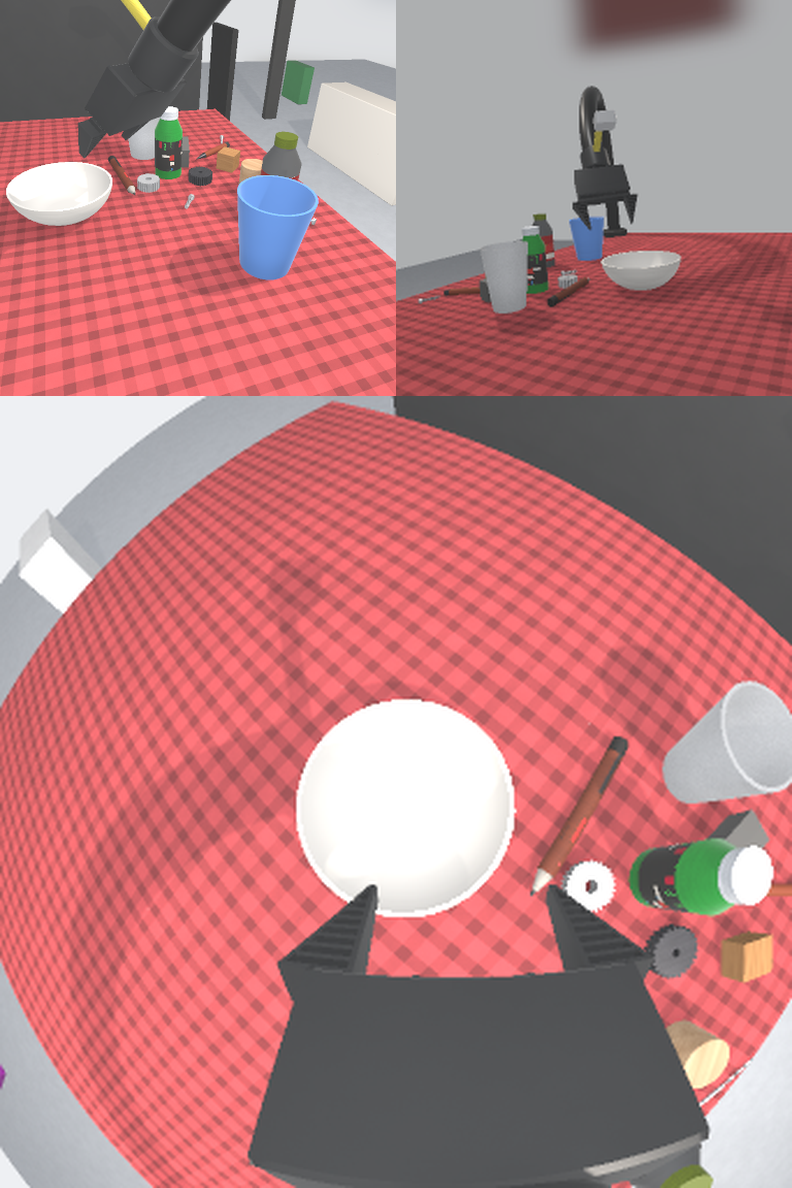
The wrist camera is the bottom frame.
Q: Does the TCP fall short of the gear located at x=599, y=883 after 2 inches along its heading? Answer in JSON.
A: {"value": true}
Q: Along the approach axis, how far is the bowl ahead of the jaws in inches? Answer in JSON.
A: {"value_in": 4.5}
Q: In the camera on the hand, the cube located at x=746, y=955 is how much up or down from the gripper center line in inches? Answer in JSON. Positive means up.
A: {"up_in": -3.9}
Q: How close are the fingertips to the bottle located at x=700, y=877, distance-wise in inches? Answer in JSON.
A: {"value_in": 5.1}
